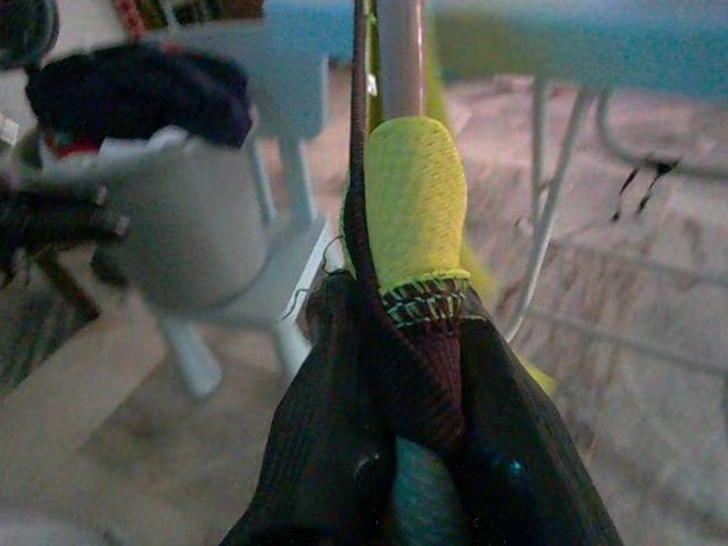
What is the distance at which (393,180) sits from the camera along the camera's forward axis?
0.073 meters

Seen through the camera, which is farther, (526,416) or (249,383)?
(249,383)

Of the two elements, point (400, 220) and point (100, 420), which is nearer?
point (400, 220)

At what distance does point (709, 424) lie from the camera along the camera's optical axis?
0.824 metres

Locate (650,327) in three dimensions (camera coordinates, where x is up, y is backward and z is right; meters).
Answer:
(-0.128, -0.979, 0.615)

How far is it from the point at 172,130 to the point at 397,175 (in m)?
0.610

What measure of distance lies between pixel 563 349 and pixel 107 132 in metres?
0.917

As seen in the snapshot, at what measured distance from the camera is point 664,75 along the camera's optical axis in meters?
0.292

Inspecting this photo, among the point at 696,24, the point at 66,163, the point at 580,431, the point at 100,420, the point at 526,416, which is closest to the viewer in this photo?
the point at 526,416

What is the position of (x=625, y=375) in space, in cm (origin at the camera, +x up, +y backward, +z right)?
(-21.6, -90.9, 52.1)

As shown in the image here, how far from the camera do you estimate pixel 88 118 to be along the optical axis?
603 millimetres

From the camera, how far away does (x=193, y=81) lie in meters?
0.598

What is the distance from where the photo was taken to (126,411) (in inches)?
40.00

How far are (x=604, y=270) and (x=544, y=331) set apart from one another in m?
0.252

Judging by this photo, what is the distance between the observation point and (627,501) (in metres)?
0.752

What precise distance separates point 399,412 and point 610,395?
0.979 meters

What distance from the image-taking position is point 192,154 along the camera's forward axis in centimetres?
62.4
